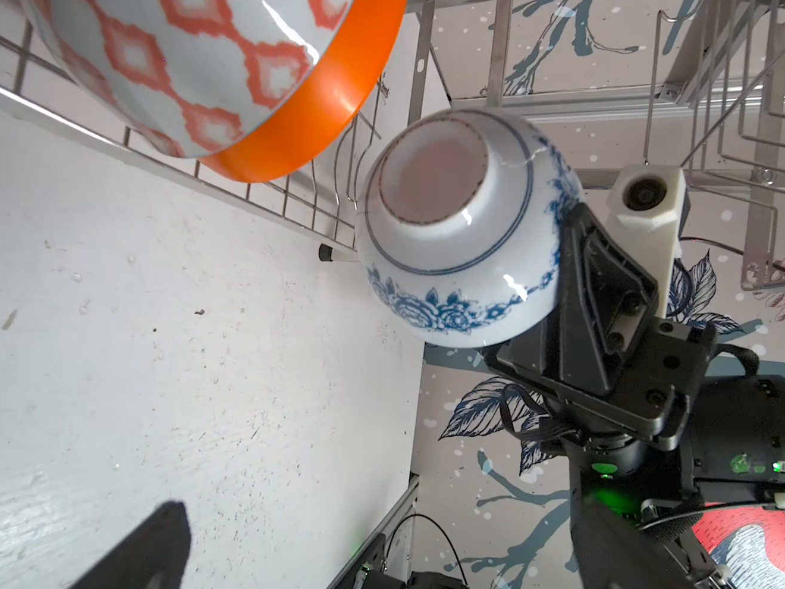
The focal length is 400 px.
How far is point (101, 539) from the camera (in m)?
0.209
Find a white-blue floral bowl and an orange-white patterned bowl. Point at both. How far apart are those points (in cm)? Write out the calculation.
White-blue floral bowl: at (467, 196), depth ≈ 16.1 cm
Orange-white patterned bowl: at (229, 42), depth ≈ 9.3 cm
Gap across the image ≈ 7.2 cm
Depth gap = 16.1 - 9.3 = 6.8 cm
Straight-line distance = √(gap across the image² + depth gap²) = √(7.2² + 6.8²) = 9.9 cm
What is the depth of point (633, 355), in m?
0.196
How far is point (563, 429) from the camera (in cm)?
24.4
